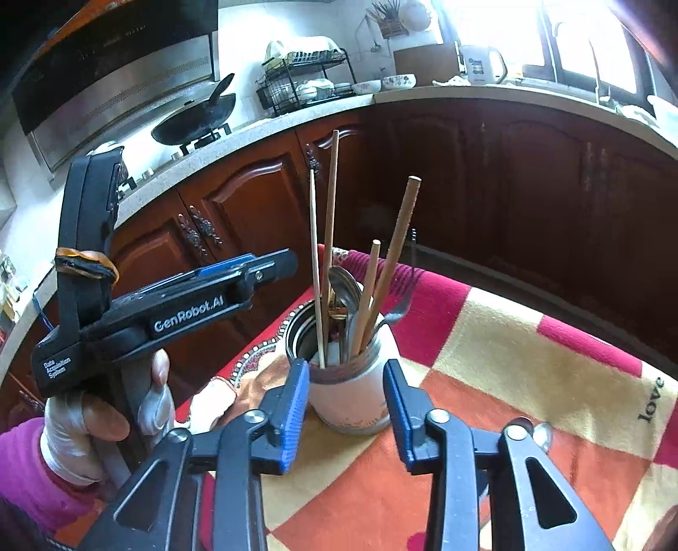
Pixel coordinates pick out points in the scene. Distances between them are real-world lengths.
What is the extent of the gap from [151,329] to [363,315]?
0.399 ft

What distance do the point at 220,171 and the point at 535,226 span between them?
39.23 inches

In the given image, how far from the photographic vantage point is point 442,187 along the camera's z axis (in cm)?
88.5

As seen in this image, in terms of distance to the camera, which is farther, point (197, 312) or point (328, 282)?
point (328, 282)

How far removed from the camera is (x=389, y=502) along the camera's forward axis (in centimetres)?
19.4

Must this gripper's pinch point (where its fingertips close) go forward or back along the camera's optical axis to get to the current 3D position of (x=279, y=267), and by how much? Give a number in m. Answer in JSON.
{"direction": "forward", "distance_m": 0.038}

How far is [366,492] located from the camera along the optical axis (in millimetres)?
208

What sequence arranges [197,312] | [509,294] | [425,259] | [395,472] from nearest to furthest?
1. [197,312]
2. [395,472]
3. [509,294]
4. [425,259]

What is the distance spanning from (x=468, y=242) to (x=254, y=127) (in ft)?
2.916

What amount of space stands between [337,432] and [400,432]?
0.215 meters

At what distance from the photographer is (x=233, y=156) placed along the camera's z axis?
1.944 ft

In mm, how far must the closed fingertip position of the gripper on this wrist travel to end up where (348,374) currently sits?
61

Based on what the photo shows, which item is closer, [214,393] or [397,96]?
[214,393]

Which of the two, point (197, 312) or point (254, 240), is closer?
point (197, 312)

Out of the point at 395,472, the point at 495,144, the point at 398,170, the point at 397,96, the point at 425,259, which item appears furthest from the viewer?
the point at 425,259

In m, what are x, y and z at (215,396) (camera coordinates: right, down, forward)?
(-0.166, 0.127, 0.303)

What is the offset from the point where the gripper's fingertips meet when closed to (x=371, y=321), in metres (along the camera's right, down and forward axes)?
(0.019, -0.023, 0.039)

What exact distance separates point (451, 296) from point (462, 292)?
1.5cm

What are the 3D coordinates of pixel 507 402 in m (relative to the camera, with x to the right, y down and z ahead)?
(0.178, 0.108, 0.224)

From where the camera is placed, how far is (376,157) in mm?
955

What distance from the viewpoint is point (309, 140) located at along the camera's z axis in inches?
28.50

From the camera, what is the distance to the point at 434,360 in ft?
0.935

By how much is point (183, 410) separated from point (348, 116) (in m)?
0.986

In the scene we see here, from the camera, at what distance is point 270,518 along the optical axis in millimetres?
200

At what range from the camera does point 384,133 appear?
884mm

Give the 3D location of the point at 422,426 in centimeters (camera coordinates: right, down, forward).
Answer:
(2.6, 4.0, 7.4)

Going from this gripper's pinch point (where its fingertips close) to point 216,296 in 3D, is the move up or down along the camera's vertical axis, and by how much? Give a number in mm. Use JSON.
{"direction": "up", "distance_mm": 38}
